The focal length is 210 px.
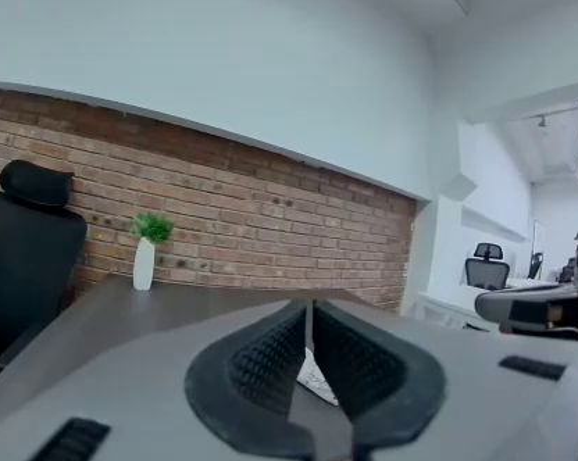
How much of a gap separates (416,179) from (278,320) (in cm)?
151.3

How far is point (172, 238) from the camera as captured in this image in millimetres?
873

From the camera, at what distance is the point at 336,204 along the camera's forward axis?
1183mm

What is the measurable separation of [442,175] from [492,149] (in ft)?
6.23

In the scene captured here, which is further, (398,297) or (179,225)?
(398,297)

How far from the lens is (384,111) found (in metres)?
1.11

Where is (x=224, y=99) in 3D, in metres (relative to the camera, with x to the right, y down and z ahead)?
(-0.281, -0.539, 0.757)

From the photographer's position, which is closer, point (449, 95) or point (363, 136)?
point (363, 136)

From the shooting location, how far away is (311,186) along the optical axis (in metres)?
1.11

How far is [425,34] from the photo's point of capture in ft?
4.28

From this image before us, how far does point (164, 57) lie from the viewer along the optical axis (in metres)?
0.63

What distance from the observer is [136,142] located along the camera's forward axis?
2.492ft

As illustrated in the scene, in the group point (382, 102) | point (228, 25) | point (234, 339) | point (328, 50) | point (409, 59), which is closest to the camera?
point (234, 339)

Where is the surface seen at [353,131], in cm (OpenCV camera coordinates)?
(35.0, -53.8, 102.3)

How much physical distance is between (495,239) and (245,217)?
3640mm

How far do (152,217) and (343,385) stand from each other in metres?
0.86

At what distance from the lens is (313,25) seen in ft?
2.82
